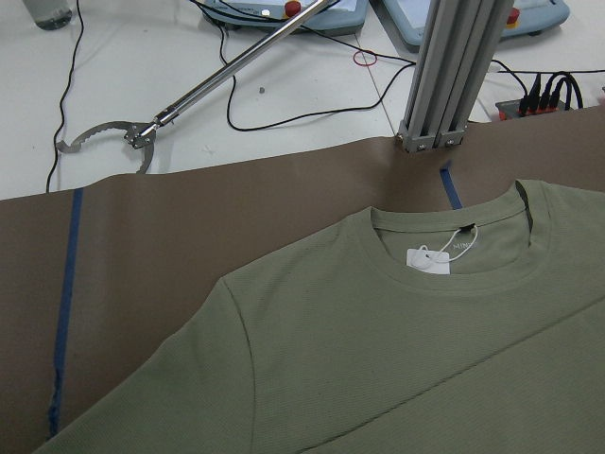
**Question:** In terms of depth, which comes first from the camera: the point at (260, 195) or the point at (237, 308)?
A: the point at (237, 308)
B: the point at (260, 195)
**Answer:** A

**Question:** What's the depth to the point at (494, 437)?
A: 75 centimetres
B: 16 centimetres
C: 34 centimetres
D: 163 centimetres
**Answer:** C

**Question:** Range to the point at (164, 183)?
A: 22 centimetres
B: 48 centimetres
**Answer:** B

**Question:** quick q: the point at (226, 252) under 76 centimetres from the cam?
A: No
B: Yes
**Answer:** B

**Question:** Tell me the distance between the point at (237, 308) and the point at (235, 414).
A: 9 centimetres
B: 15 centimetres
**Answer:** A

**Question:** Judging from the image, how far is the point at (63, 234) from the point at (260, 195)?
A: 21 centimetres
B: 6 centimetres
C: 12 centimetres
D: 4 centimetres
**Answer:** A

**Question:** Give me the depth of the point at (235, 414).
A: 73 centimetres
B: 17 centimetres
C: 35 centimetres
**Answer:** C

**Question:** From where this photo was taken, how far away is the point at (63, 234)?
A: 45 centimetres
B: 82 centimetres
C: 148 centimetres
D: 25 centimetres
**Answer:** A

